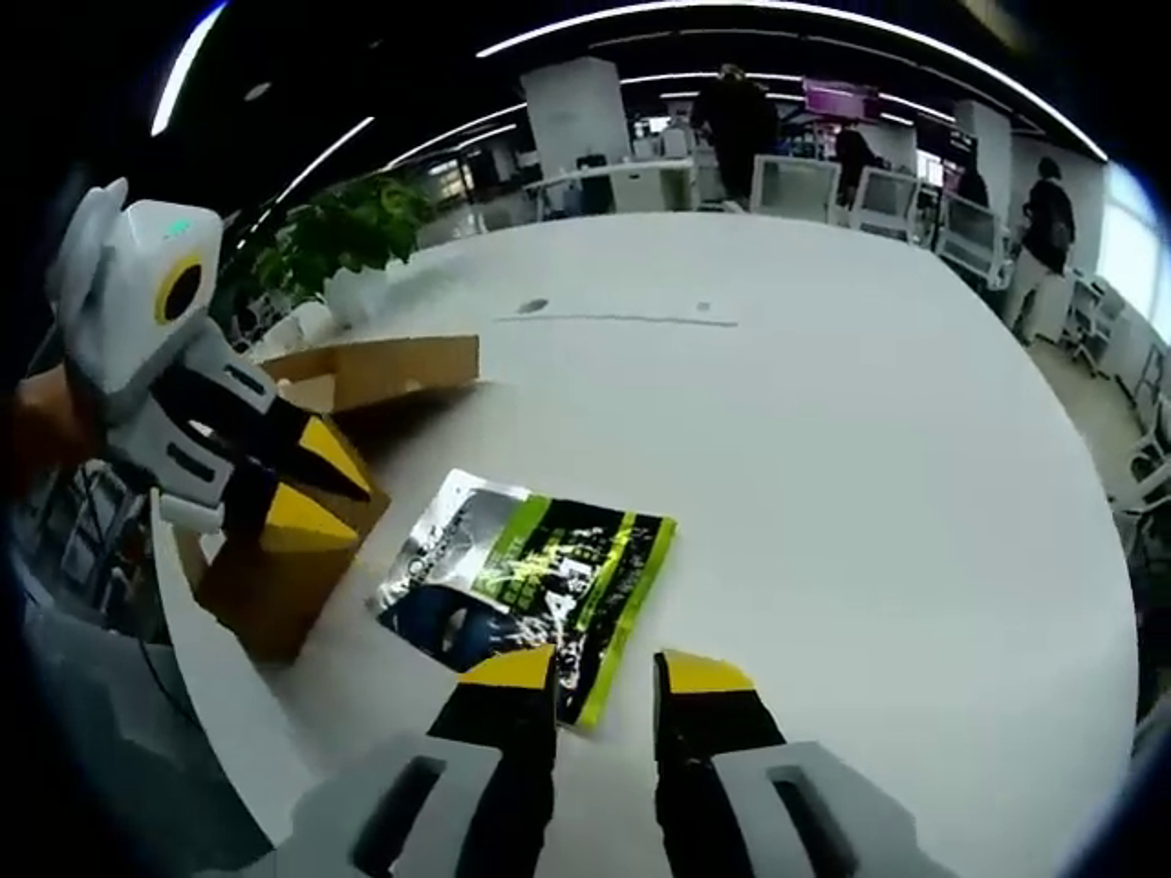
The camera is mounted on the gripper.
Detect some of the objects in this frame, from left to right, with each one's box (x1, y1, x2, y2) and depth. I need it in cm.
green potted plant: [220, 174, 434, 326]; 47.5 cm
white office chair: [750, 155, 840, 223]; 130.4 cm

